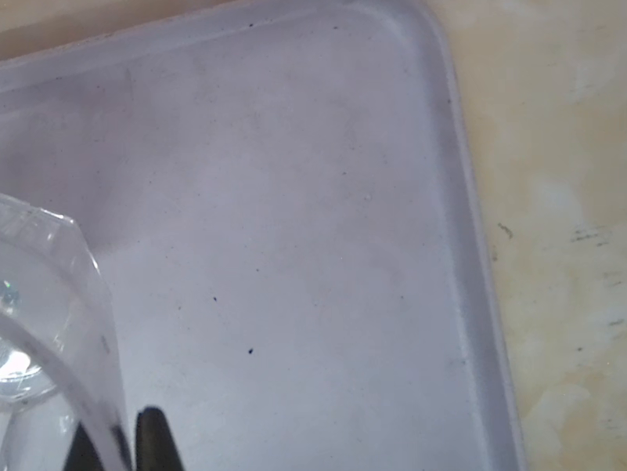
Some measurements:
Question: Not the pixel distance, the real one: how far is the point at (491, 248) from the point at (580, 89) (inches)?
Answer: Roughly 2.4 inches

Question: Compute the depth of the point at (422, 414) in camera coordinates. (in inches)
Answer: Roughly 9.5 inches

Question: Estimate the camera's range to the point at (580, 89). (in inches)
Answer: Roughly 9.1 inches

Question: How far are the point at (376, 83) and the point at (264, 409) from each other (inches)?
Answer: Roughly 4.9 inches

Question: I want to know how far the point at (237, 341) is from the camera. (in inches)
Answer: Roughly 8.5 inches

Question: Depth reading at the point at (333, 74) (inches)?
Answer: Roughly 8.0 inches

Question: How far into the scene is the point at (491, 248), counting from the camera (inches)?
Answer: Roughly 9.3 inches

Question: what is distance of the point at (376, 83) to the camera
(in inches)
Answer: Roughly 8.2 inches

